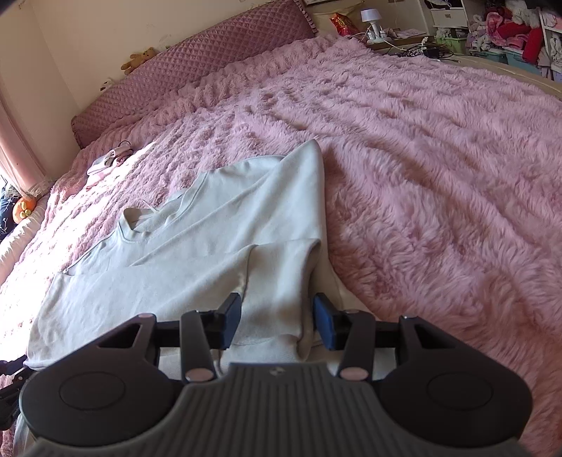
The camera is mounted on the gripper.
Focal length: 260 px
Prompt: Give the depth of the lamp at column 372, row 21 relative to the camera. [cm] Digits only.
Response: 95.0

Prompt: I want to know how far point column 444, row 247 is from the camera. [cm] Digits only.
Response: 14.7

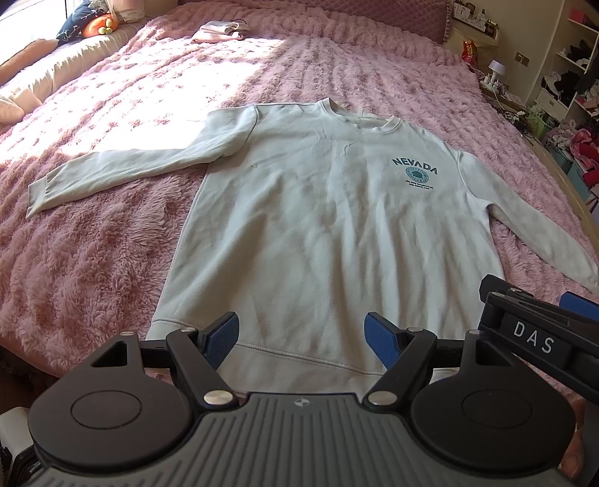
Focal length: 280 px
Prompt: Give the depth of the sweatshirt at column 318, row 224 relative to the camera. [cm] Digits only.
Response: 35.7

Prompt: I want to know how far point column 443, row 233 is from the camera. [cm] Digits only.
Response: 39.3

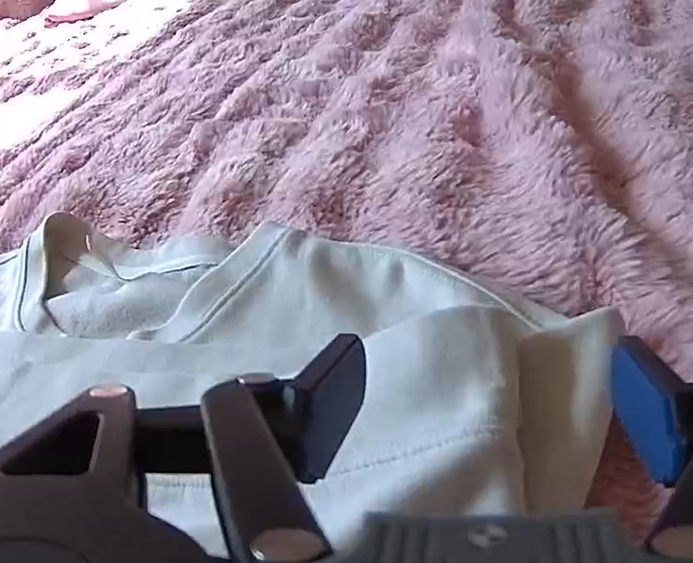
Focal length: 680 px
Prompt: Give the depth of point column 271, row 85 relative to the camera. [cm] Digits only.
Response: 56.8

Prompt: I want to know how far point column 568, row 304 is from the camera. [cm] Digits only.
Response: 25.7

